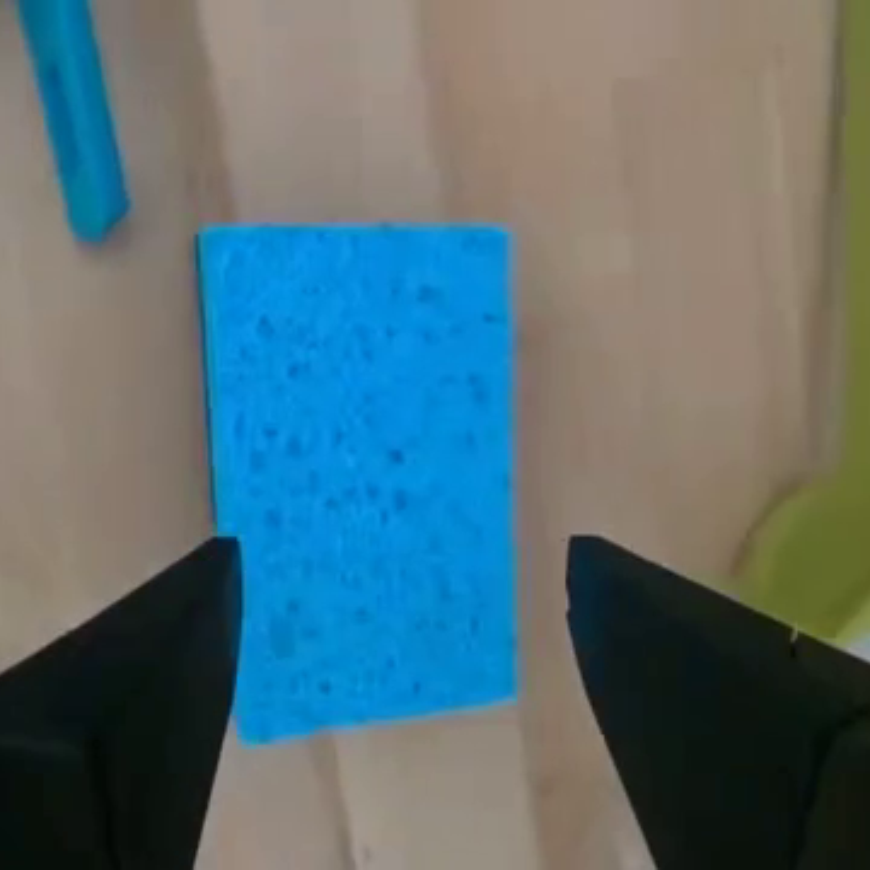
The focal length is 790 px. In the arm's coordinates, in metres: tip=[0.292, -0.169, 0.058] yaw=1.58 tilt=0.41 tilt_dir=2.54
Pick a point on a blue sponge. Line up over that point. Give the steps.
Blue sponge: at (358, 312)
Spot straight below the gripper: (330, 532)
Offset right in the picture ≈ 0.005 m
Offset up in the picture ≈ 0.044 m
Picture right, in the arm's axes = (cos(yaw), sin(yaw)) = (cos(1.58), sin(1.58)) = (-0.009, 1.000)
Picture up, in the arm's axes = (-sin(yaw), cos(yaw)) = (-1.000, -0.009)
Move = offset right × picture right + offset up × picture up = 0.005 × (-0.009, 1.000) + 0.044 × (-1.000, -0.009) = (-0.044, 0.005) m
Goal = tip + move = (0.292, -0.169) + (-0.044, 0.005) = (0.248, -0.164) m
Distance to move = √((-0.044)² + 0.005²) = 0.044 m
Lined up before moving (within 0.02 m)? 0.044 ≥ 0.02, so no
